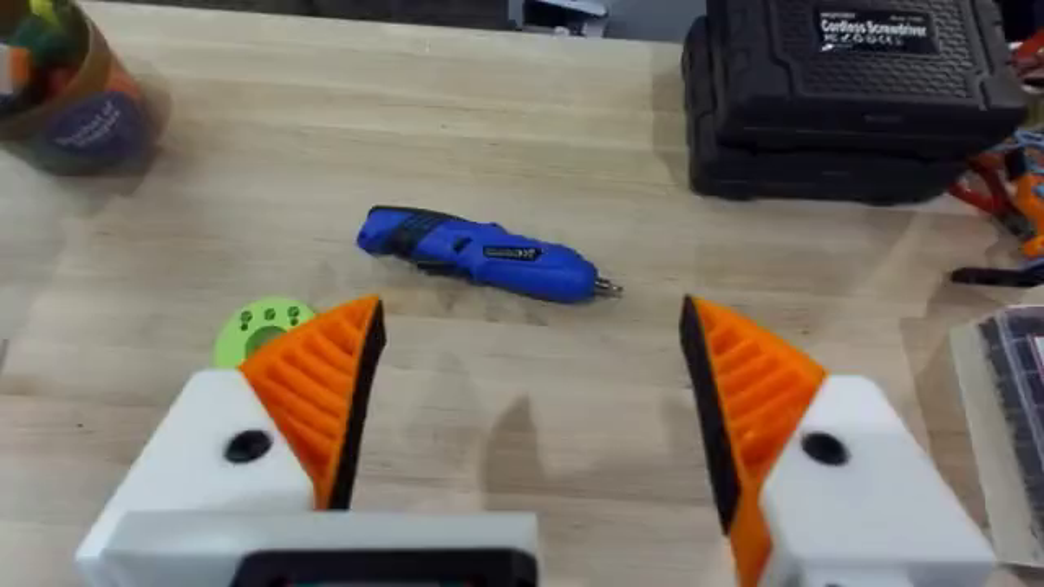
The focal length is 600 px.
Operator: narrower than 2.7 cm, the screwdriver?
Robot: Nope
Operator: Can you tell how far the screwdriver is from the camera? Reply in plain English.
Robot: About 48.7 cm from the camera.
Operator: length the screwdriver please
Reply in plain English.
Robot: It's about 22.4 cm long.
